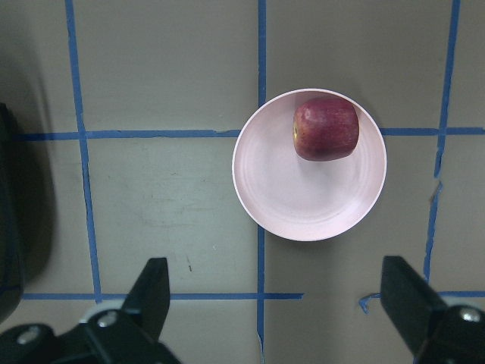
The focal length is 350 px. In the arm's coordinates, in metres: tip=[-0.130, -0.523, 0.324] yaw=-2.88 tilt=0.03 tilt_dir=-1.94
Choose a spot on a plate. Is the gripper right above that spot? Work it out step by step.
Plate: at (301, 200)
Spot straight below the gripper: (258, 167)
Offset right in the picture ≈ 0.057 m
Offset up in the picture ≈ -0.047 m
Picture right, in the arm's axes = (cos(yaw), sin(yaw)) = (cos(-2.88), sin(-2.88)) = (-0.966, -0.259)
Picture up, in the arm's axes = (-sin(yaw), cos(yaw)) = (0.259, -0.966)
Move = offset right · picture right + offset up · picture up = 0.057 · (-0.966, -0.259) + (-0.047) · (0.259, -0.966) = (-0.067, 0.031) m
Goal = tip + move = (-0.130, -0.523) + (-0.067, 0.031) = (-0.197, -0.492) m
Distance to move = √((-0.067)² + 0.031²) = 0.074 m
Lined up (within 0.02 m)? 0.074 ≥ 0.02, so no
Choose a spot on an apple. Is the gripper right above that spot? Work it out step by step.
Apple: at (326, 123)
Spot straight below the gripper: (258, 167)
Offset right in the picture ≈ 0.072 m
Offset up in the picture ≈ 0.057 m
Picture right, in the arm's axes = (cos(yaw), sin(yaw)) = (cos(-2.88), sin(-2.88)) = (-0.966, -0.259)
Picture up, in the arm's axes = (-sin(yaw), cos(yaw)) = (0.259, -0.966)
Move = offset right · picture right + offset up · picture up = 0.072 · (-0.966, -0.259) + 0.057 · (0.259, -0.966) = (-0.055, -0.074) m
Goal = tip + move = (-0.130, -0.523) + (-0.055, -0.074) = (-0.185, -0.597) m
Distance to move = √((-0.055)² + (-0.074)²) = 0.092 m
Lined up (within 0.02 m)? 0.092 ≥ 0.02, so no
